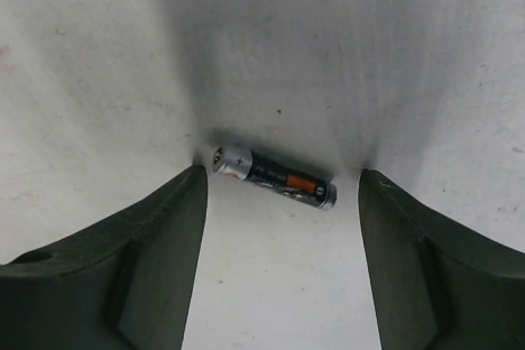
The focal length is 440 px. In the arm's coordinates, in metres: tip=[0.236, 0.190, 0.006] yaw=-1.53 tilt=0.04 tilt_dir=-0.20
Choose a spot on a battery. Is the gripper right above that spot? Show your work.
Battery: pixel (236, 160)
Going straight down, the gripper lands at: (280, 178)
Error right in the picture ≈ -0.013 m
Error up in the picture ≈ 0.016 m
Picture right, in the arm's axes = (cos(yaw), sin(yaw)) = (cos(-1.53), sin(-1.53)) = (0.041, -0.999)
Picture up, in the arm's axes = (-sin(yaw), cos(yaw)) = (0.999, 0.041)
Move = error right × picture right + error up × picture up = -0.013 × (0.041, -0.999) + 0.016 × (0.999, 0.041) = (0.015, 0.014) m
Goal = tip + move = (0.236, 0.190) + (0.015, 0.014) = (0.251, 0.204) m
Distance to move = √(0.015² + 0.014²) = 0.021 m
Lined up (within 0.02 m)? 0.021 ≥ 0.02, so no
